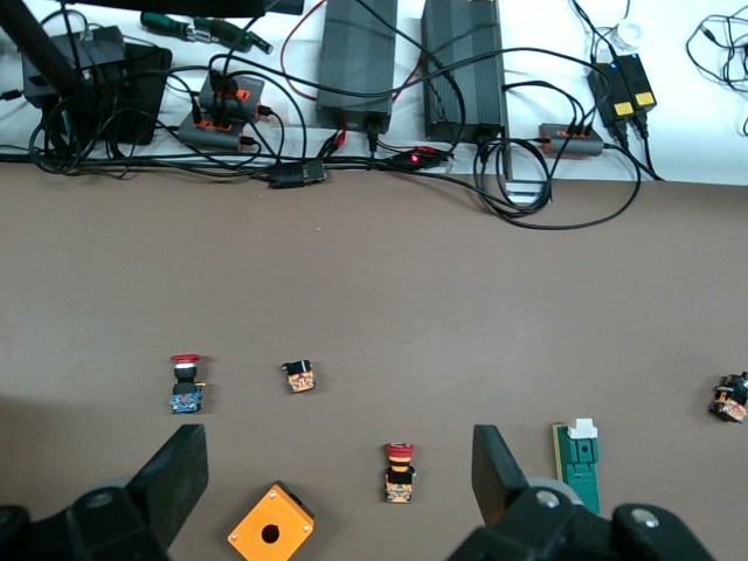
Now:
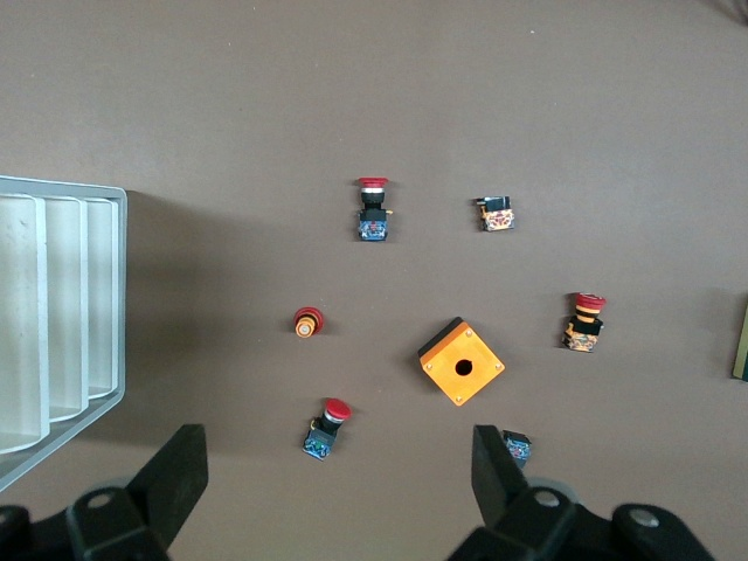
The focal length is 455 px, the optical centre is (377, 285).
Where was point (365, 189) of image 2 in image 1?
[177, 366]
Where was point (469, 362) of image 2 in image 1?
[275, 527]
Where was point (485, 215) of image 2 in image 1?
[289, 379]
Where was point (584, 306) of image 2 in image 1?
[395, 456]
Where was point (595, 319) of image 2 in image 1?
[408, 467]
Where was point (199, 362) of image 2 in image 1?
out of view
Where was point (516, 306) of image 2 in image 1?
[333, 464]
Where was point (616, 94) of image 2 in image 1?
[394, 268]
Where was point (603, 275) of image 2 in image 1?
[412, 423]
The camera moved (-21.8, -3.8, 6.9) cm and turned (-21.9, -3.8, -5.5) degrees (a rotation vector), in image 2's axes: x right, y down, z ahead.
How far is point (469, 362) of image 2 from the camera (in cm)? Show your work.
Same point in image 1: (275, 527)
Lens distortion: small
With the camera's turn undone = (275, 527) rotated by (21.9, 3.8, 5.5) degrees = (304, 324)
Shift in x = 304 - 469 = -165 px
Pixels from centre = 304 - 377 = -73 px
Depth = (focal length × move right - pixels from centre × move ahead) / shift = (455 × (-21.8) - (-73) × 6.9) / (-165) = (-9919 - (-503.7)) / (-165) = -9415.3 / (-165) = 57.1 cm
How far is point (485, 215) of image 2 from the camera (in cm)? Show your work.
Same point in image 1: (289, 379)
Lens distortion: small
With the camera's turn undone = (289, 379) rotated by (21.9, 3.8, 5.5) degrees = (320, 196)
Shift in x = 320 - 485 = -165 px
Pixels from centre = 320 - 377 = -57 px
Depth = (focal length × move right - pixels from centre × move ahead) / shift = (455 × (-21.8) - (-57) × 6.9) / (-165) = (-9919 - (-393.3)) / (-165) = -9525.7 / (-165) = 57.7 cm
